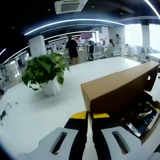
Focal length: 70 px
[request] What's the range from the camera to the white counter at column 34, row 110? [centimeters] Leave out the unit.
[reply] 38.4
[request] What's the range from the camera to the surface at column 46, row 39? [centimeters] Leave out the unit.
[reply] 510.1
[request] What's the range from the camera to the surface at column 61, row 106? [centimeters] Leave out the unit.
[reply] 39.6
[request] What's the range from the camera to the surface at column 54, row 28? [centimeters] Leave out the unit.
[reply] 378.4
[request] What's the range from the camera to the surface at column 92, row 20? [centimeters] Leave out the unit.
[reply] 310.2
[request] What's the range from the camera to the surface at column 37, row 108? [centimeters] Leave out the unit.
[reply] 39.3
